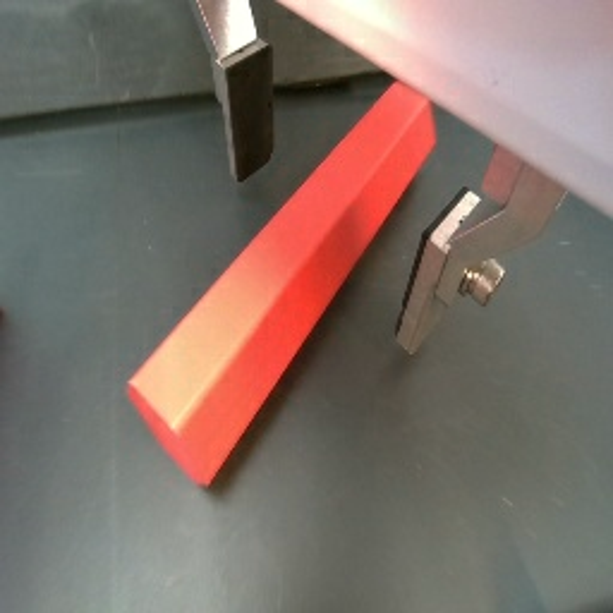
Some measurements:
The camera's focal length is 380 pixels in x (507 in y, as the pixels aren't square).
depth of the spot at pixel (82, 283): 0.15 meters
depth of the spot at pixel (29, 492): 0.11 meters
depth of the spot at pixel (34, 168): 0.18 meters
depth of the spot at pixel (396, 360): 0.14 meters
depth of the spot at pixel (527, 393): 0.13 meters
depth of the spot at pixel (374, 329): 0.14 meters
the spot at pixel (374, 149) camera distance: 0.15 meters
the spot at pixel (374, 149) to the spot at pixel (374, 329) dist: 0.05 meters
